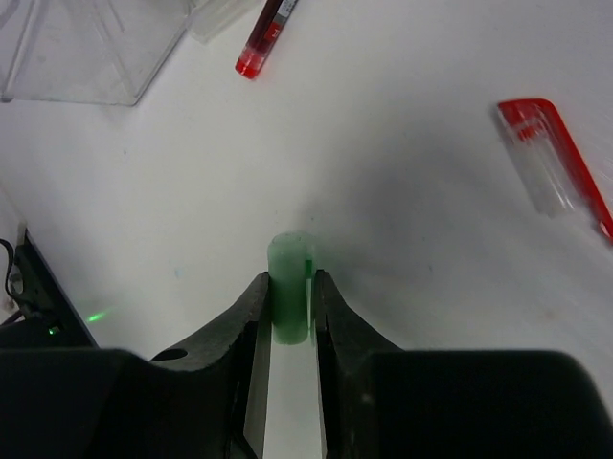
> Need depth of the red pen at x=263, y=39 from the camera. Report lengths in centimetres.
14.9 cm
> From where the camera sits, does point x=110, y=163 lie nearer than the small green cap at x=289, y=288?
no
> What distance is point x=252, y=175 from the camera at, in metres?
0.172 m
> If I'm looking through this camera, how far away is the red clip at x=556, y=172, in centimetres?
10.5 cm
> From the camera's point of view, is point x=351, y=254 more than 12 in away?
no
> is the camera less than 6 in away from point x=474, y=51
yes
